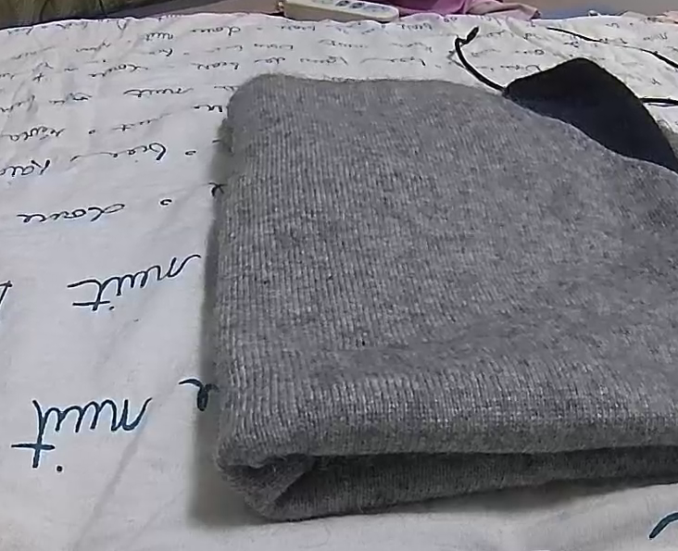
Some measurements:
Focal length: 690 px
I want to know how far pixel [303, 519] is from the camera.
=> 14.5cm
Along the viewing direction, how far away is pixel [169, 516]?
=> 14.3cm
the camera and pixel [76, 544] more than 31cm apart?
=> no
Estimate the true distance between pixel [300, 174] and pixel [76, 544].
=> 14.1cm
